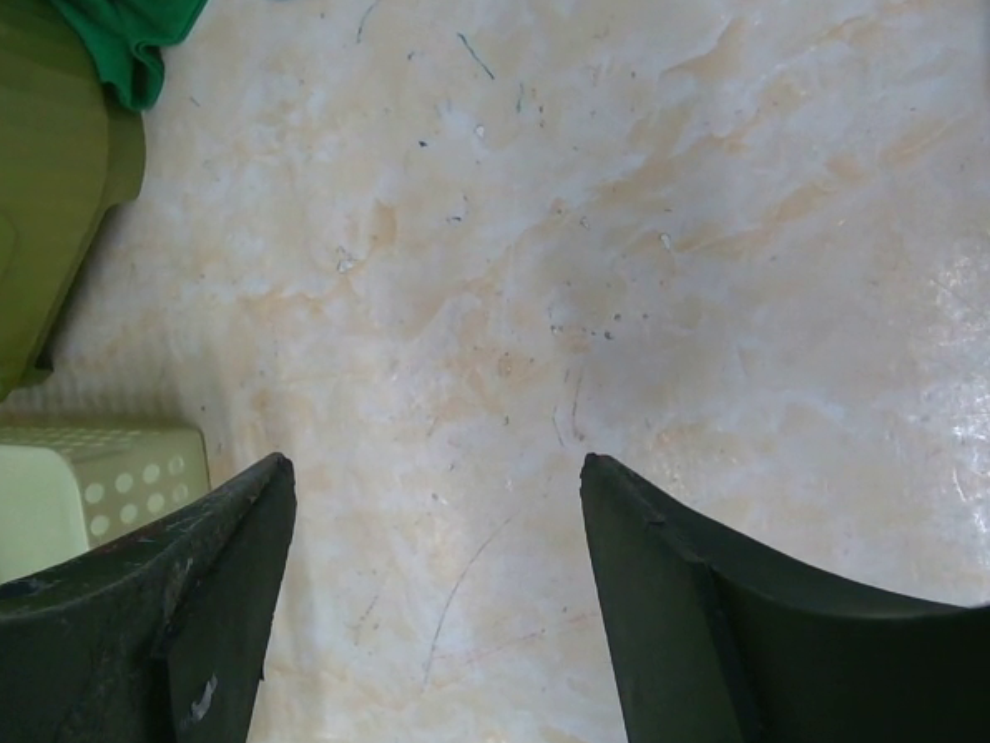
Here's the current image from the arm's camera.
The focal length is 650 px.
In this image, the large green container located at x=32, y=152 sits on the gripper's left.
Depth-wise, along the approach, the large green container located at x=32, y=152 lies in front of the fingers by one hundred seventy-six millimetres.
